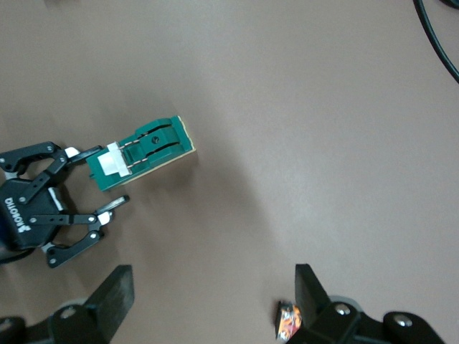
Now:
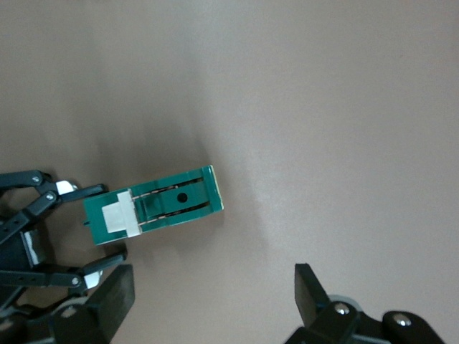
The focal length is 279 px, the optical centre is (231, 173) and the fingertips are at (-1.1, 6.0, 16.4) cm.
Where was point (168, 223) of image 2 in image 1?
[151, 164]
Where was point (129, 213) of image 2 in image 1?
[118, 158]
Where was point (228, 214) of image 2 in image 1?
[201, 154]
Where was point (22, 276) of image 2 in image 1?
[52, 217]
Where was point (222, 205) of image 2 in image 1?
[193, 146]
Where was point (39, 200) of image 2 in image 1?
[55, 163]
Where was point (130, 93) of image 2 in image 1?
[110, 74]
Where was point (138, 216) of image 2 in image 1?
[127, 161]
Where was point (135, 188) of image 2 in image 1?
[122, 141]
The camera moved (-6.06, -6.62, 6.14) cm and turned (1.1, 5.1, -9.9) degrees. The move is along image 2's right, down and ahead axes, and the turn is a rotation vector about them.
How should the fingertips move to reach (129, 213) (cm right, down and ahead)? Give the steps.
Match in image 1: (118, 158)
Lens distortion: small
Without the rotation = (118, 158) rotated by (-1.1, -5.1, 9.9) degrees = (92, 141)
Parallax in y = 141 - 213 = -72 px
Pixels from centre = 141 - 173 = -32 px
Depth = (focal length * move down - pixels from centre * move ahead) / parallax = (279 * (-6.62) - (-32) * 6.14) / (-72) = (-1846.98 - (-196.48)) / (-72) = -1650.5 / (-72) = 22.9 cm
Right of the camera = (x - centre x) * depth / focal length = (129 - 231) * 22.9 / 279 = -8.4 cm
Down from the camera = (y - centre y) * depth / focal length = (213 - 173) * 22.9 / 279 = 3.3 cm
Offset = (right, down, depth) - fingertips = (-8.4, 3.3, 22.9) - (-1.1, 6.0, 16.4) = (-7.3, -2.7, 6.5) cm
Is that point where the fingertips would close? no
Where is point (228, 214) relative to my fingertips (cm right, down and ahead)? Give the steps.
Match in image 1: (201, 154)
Lens distortion: small
Without the rotation = (201, 154) rotated by (-1.1, -5.1, 9.9) degrees = (179, 152)
Parallax in y = 152 - 214 = -62 px
Pixels from centre = 152 - 173 = -21 px
Depth = (focal length * move down - pixels from centre * move ahead) / parallax = (279 * (-6.62) - (-21) * 6.14) / (-62) = (-1846.98 - (-128.94)) / (-62) = -1718.04 / (-62) = 27.7 cm
Right of the camera = (x - centre x) * depth / focal length = (228 - 231) * 27.7 / 279 = -0.3 cm
Down from the camera = (y - centre y) * depth / focal length = (214 - 173) * 27.7 / 279 = 4.1 cm
Offset = (right, down, depth) - fingertips = (-0.3, 4.1, 27.7) - (-1.1, 6.0, 16.4) = (0.8, -1.9, 11.3) cm
Is that point where the fingertips would close? no
